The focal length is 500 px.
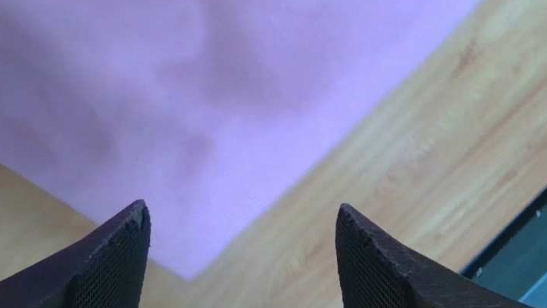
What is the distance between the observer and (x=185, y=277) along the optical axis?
9.52 inches

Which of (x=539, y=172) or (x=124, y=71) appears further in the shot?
(x=539, y=172)

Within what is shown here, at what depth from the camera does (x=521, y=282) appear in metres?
0.499

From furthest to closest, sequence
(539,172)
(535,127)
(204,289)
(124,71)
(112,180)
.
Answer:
(539,172) > (535,127) > (204,289) > (112,180) > (124,71)

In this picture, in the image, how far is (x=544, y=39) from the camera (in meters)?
0.306

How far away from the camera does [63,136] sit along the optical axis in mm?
174

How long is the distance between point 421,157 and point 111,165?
187mm

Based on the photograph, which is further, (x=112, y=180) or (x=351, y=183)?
(x=351, y=183)

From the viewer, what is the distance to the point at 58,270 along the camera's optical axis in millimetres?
89

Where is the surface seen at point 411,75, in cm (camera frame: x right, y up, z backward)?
(7.0, 4.0, -25.9)

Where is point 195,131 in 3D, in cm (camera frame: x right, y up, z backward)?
(-3.1, 0.9, -19.5)

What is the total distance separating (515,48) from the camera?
0.971 feet

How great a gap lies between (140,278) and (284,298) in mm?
185

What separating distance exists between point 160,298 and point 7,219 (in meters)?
0.091

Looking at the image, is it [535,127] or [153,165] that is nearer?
[153,165]

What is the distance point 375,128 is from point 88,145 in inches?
5.81

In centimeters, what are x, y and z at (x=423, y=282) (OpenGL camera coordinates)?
(2.6, -2.3, -8.9)

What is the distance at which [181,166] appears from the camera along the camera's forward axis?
0.201 m

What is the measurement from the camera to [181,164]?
0.657 ft

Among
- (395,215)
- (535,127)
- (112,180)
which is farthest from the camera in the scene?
(535,127)

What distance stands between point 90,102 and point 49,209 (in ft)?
0.153

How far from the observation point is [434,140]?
0.300 metres

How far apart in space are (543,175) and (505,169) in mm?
62
